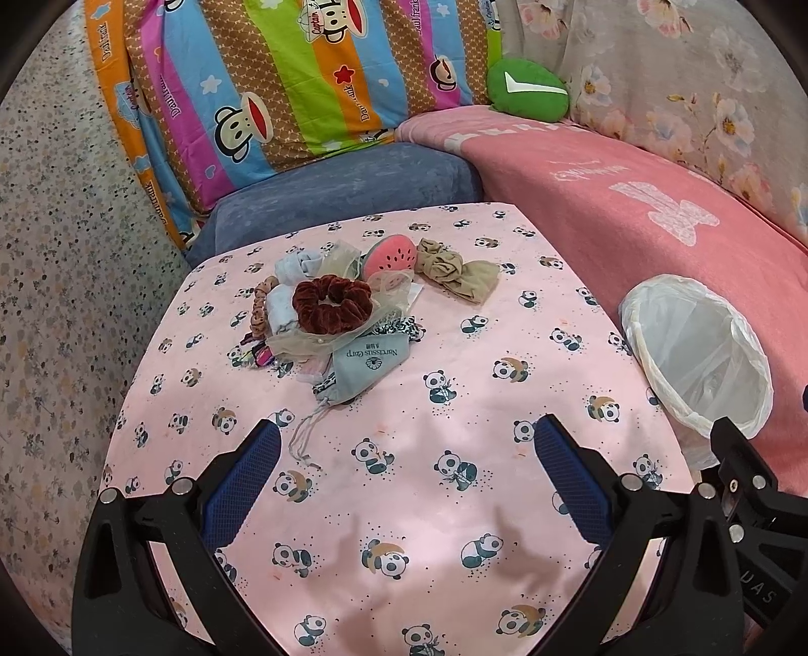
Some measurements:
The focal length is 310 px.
Could you estimate how far the grey drawstring pouch at (364,359) is from the camera? -> It's about 11.5 in away.
Give the 3D distance separating the beige cloth knot at (457,270) and the grey drawstring pouch at (364,359). -> approx 5.7 in
gripper aperture needed for the grey drawstring pouch at (364,359)? -> Somewhere near 1.8 in.
Give your best guess for how wide the beige cloth knot at (457,270) is. -> About 1.8 in across.
How far off is the striped monkey-print quilt at (283,81) from the blue cushion at (344,192)? -> Close to 18.1 in.
What depth does the camera see the dark red scrunchie at (331,303) at? -> About 12.4 in.
What's your best estimate of how long the grey drawstring pouch at (364,359) is? -> around 4.2 in
